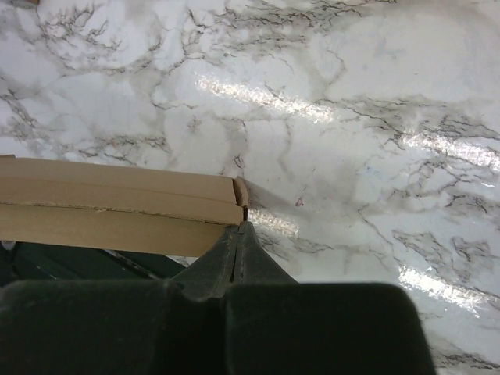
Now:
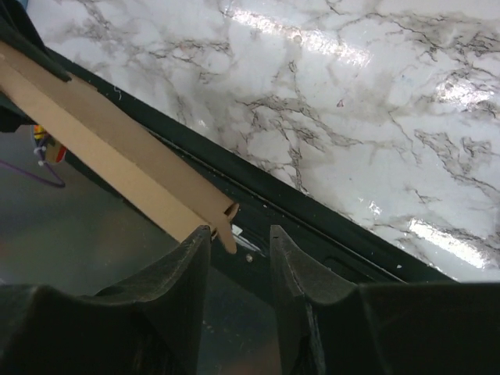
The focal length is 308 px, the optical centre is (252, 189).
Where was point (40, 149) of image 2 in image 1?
out of view
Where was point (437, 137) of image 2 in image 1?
[422, 239]
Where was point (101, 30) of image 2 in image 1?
[26, 128]
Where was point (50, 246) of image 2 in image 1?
out of view
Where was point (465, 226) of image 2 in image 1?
[477, 350]
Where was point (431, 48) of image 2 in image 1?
[395, 135]
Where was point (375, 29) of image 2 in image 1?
[327, 116]
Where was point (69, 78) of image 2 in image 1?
moved
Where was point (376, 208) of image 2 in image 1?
hidden
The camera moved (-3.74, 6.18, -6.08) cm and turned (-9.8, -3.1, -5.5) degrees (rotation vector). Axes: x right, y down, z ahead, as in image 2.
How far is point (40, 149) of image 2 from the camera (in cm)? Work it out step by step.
Same point in image 1: out of view, so can't triangulate
Estimated depth ≈ 55.7 cm
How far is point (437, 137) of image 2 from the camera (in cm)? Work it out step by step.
Same point in image 1: (422, 239)
Lens distortion: small
Corrected for the turn = (422, 239) rotated by (9.8, 3.1, 5.5) degrees = (438, 204)
Parallax in y = 204 - 137 = 67 px
Pixels from centre = 204 - 189 = 15 px
Depth = (focal length × move down - pixels from centre × move ahead) / parallax = (308 × 6.18 - 15 × (-6.08)) / 67 = (1903.44 - (-91.2)) / 67 = 1994.64 / 67 = 29.8 cm
